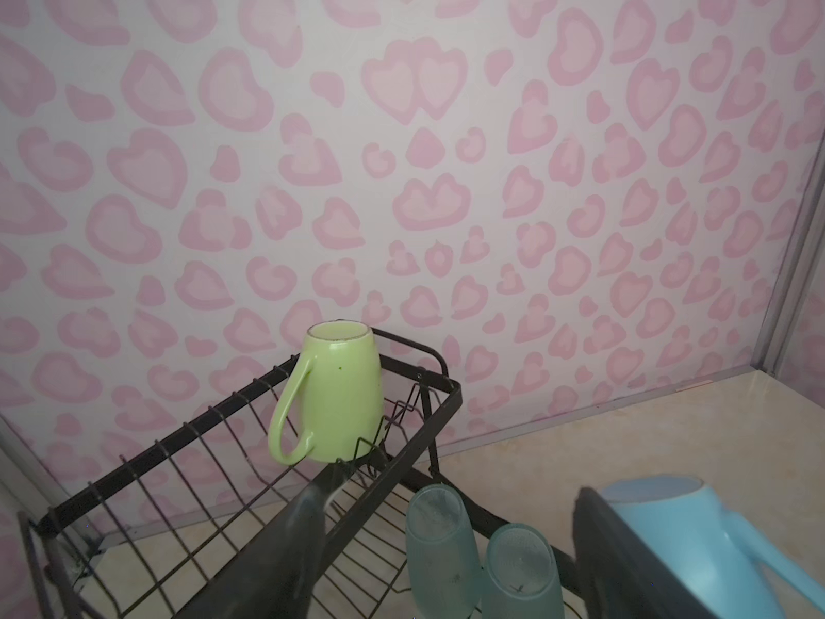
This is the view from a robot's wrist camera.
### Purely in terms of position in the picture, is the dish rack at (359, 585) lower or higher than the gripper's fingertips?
lower

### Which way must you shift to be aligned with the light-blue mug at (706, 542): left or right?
right

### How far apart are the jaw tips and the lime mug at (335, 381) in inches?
~8.6 inches

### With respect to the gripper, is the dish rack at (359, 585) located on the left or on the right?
left

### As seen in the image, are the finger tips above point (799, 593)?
yes

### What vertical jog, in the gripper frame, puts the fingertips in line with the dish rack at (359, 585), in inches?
down 14.3 inches

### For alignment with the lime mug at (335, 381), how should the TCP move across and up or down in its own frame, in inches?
left 3.5 inches, down 3.7 inches

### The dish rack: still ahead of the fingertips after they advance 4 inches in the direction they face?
yes

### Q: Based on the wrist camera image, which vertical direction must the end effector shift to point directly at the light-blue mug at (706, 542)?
down

